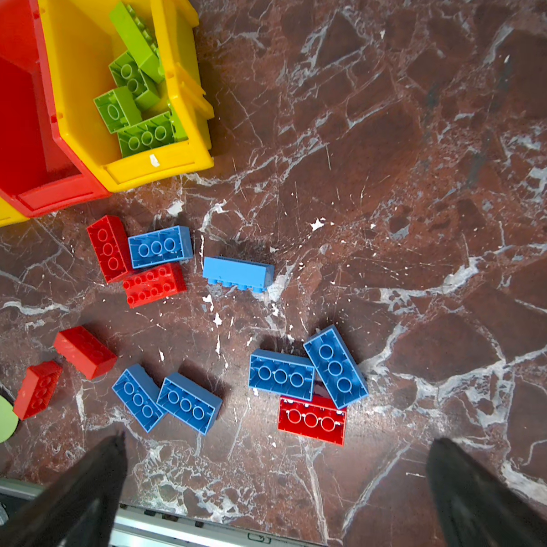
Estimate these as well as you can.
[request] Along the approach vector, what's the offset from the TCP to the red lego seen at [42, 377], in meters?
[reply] Around 0.226 meters.
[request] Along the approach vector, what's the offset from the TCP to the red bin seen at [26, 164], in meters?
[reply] Around 0.311 meters.
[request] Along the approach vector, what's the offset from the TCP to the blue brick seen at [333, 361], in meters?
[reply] Around 0.157 meters.
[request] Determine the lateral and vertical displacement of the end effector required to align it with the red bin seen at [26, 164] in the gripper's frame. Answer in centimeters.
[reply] 27.7 centimeters to the left / 3.5 centimeters up.
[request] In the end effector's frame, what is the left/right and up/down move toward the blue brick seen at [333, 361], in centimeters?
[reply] 5.9 centimeters to the right / 10.6 centimeters down.
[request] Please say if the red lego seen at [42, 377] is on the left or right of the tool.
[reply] Left.
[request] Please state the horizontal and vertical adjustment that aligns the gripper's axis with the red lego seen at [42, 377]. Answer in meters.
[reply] 0.277 meters to the left / 0.186 meters down.
